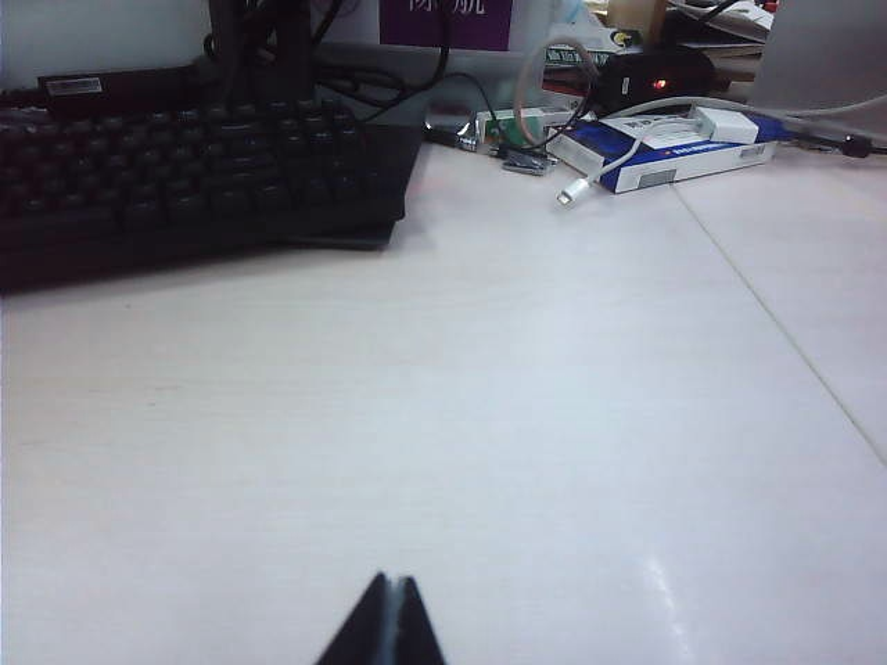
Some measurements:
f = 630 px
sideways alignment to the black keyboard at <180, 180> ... left 15.8cm
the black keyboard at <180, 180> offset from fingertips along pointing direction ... 31.0cm
